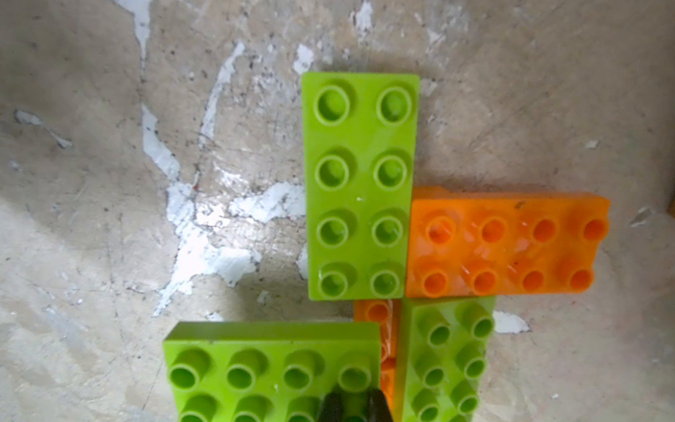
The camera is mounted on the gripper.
Input: From where this photo was taken, how far away is the point at (161,276)? Use centimetres.
Output: About 11.9 centimetres from the camera.
Input: Checking: how far is the point at (673,141) from my camera right now? Use centimetres.
Output: Roughly 11.1 centimetres from the viewpoint.
Input: Has the point at (105,222) got more than 20 centimetres of space between it and the camera?
Output: no
Input: Tell me by how much the point at (162,383) is farther from the camera than the point at (350,361). Use centimetres.
Output: Roughly 4.5 centimetres.
Input: What's the depth of the point at (535,45) in this frame? Use centimetres.
Output: Approximately 10.2 centimetres.
Input: Find the distance between the point at (390,16) and the camera. Use centimetres.
Output: It's 9.9 centimetres away.
